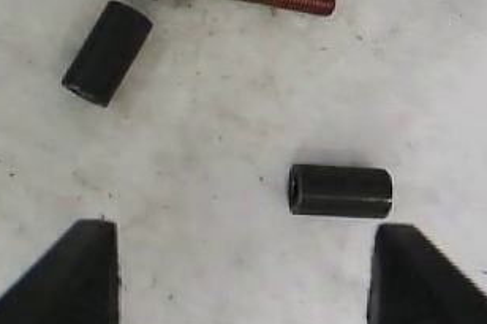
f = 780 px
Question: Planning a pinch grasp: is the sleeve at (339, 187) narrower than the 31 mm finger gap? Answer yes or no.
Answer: yes

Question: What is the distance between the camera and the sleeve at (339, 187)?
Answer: 26.6 cm

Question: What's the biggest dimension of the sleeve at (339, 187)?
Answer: 3.5 cm

